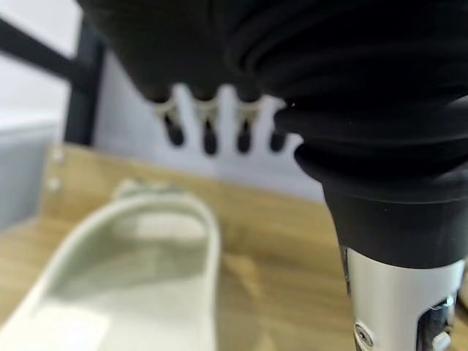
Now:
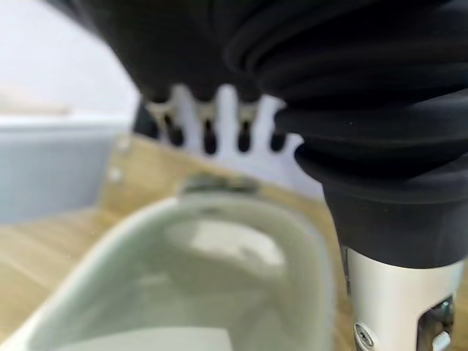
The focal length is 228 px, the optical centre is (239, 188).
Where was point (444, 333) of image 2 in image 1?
on the gripper
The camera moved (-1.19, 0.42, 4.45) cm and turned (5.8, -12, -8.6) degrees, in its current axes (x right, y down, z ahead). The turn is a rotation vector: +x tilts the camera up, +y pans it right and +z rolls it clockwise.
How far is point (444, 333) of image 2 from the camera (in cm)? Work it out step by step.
In image 1: it moves with the camera, so can't triangulate
Depth by eye ≈ 9.7 cm
